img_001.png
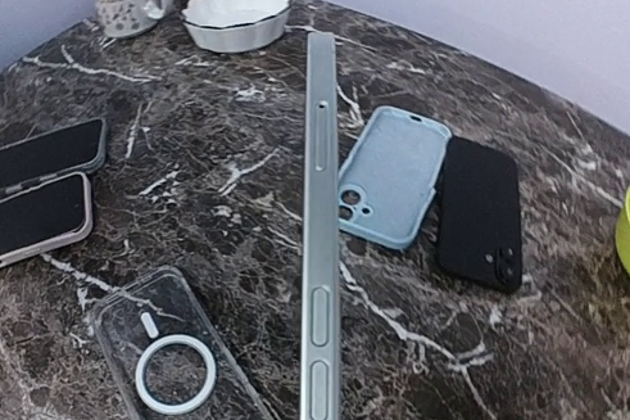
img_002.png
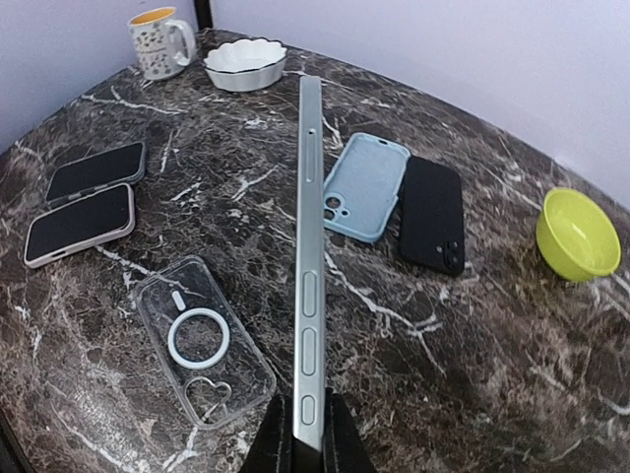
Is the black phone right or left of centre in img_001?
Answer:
Right.
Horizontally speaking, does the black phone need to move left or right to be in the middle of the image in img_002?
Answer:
Left.
